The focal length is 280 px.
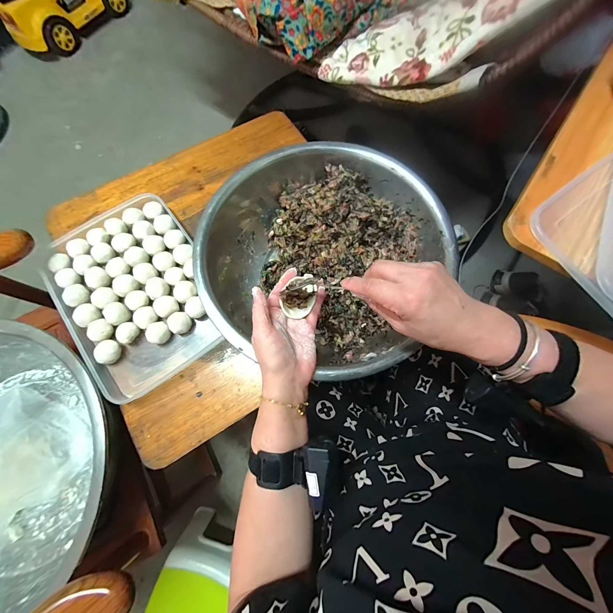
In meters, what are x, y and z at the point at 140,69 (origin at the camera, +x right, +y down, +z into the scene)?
(-0.825, -1.181, 1.382)

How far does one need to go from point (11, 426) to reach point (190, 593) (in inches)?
22.04

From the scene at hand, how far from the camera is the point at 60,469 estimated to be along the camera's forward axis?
0.52m

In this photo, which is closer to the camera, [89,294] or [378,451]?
[378,451]

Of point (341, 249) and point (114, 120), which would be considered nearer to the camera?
point (341, 249)

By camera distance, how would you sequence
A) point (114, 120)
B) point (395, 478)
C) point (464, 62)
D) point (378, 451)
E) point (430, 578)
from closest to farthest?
point (430, 578) → point (395, 478) → point (378, 451) → point (464, 62) → point (114, 120)

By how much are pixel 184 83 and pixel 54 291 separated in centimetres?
138.1

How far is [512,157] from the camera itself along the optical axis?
1197 mm

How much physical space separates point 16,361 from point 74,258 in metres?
0.27

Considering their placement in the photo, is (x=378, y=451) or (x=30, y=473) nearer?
(x=378, y=451)

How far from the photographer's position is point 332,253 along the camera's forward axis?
471 millimetres

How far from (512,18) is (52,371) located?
3.479 ft

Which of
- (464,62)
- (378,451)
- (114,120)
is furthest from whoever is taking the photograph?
(114,120)

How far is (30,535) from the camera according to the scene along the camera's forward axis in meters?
0.51

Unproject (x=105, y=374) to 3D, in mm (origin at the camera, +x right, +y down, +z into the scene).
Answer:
(-342, 115, 472)

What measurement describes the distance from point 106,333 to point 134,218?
0.746 feet

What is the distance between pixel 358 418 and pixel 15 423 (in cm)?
61.9

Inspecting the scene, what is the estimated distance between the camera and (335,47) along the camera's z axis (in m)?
0.65

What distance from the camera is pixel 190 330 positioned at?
0.51 metres

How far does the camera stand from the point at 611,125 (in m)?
0.42

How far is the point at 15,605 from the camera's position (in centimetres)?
44.5

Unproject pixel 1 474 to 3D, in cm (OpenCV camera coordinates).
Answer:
(-46.1, 25.4, 41.8)

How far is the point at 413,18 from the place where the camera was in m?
0.57
